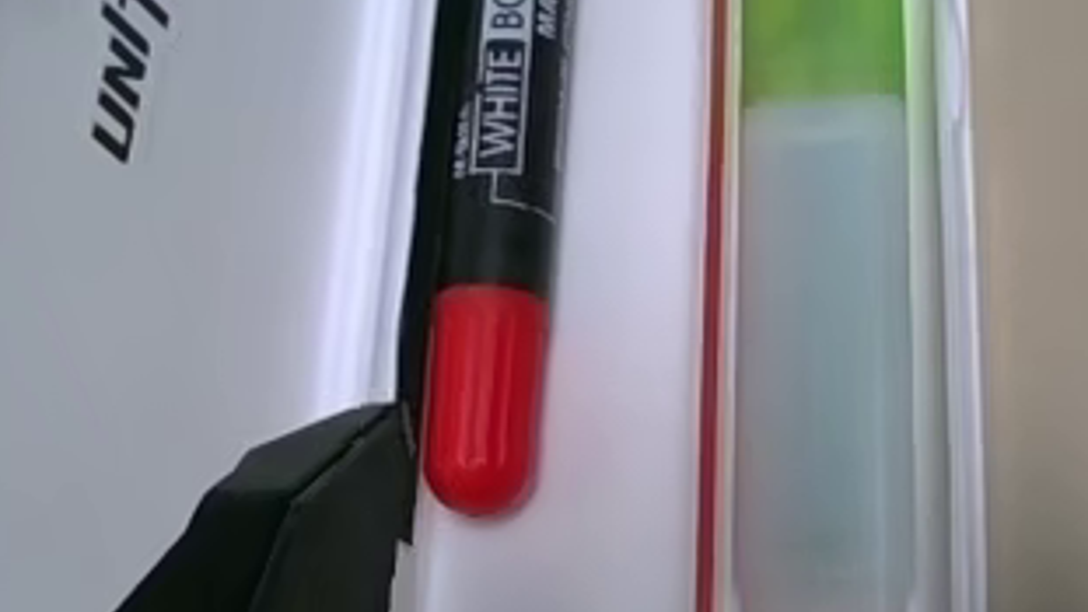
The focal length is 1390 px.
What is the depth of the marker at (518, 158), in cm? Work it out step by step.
Real size ≈ 1.6 cm
Edges: (456, 153), (561, 162)
Size in the image = √((561 − 456)² + (162 − 153)²) = 105 px
Distance from the camera = focal length × real size / size in the image = 1390 × 1.6 / 105 = 21.2 cm
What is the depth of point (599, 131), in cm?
22.5
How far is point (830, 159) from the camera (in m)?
0.208
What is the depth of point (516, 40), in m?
0.220
